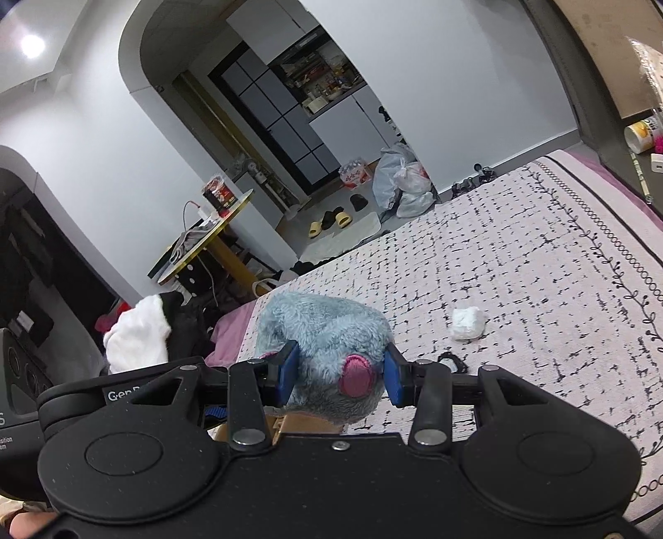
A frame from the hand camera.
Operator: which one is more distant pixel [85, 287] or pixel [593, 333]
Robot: Pixel [85, 287]
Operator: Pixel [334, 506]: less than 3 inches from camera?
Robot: Yes
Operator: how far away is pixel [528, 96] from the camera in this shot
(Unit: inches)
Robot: 44.5 inches
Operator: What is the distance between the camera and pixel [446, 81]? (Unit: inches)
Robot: 47.1 inches
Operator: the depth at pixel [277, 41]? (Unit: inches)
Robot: 85.9 inches
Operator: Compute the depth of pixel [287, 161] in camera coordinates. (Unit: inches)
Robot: 133.3 inches
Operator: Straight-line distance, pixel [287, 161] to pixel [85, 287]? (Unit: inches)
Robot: 102.0 inches
